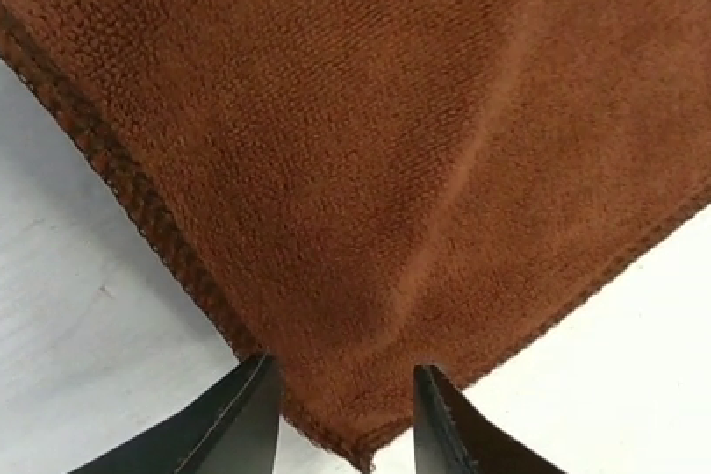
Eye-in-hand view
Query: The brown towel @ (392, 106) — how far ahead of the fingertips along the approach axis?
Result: Estimated 4.2 cm.
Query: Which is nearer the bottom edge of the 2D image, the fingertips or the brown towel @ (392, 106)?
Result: The fingertips are closer to the bottom edge than the brown towel @ (392, 106).
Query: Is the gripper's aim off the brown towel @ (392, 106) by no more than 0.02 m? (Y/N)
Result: N
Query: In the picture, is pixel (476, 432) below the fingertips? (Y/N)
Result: Y.
